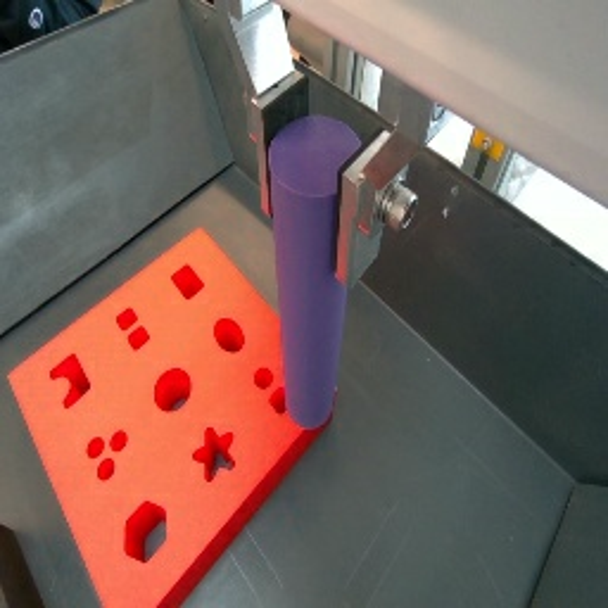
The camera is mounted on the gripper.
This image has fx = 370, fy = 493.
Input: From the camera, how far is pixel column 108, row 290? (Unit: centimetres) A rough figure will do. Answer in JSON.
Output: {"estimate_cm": 45}
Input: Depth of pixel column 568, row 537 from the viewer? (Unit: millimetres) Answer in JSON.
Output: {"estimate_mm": 324}
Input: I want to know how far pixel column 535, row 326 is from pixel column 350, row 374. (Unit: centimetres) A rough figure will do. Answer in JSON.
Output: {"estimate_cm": 18}
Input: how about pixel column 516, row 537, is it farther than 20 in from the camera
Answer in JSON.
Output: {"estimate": false}
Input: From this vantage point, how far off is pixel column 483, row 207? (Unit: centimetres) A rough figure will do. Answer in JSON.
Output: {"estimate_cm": 34}
